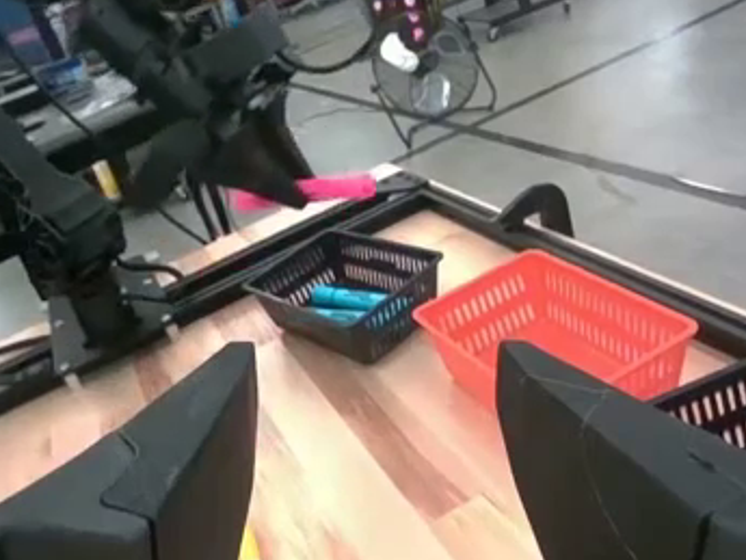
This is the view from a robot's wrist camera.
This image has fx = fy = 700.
The orange basket seen at x=535, y=301, left of the hand or right of it? -> right
How far is the orange basket seen at x=535, y=301 in front of your fingers, counting only the direction they point (centimetres)? Round it. Digits only. -> 38
